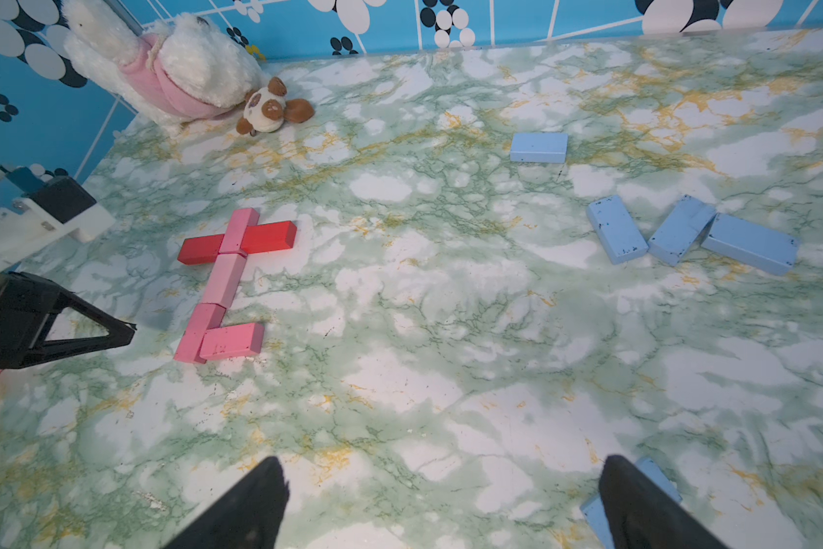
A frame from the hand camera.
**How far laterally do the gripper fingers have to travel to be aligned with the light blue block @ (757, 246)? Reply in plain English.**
10.6 in right or so.

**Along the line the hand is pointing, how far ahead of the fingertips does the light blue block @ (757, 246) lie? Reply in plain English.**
It's 7.9 in.

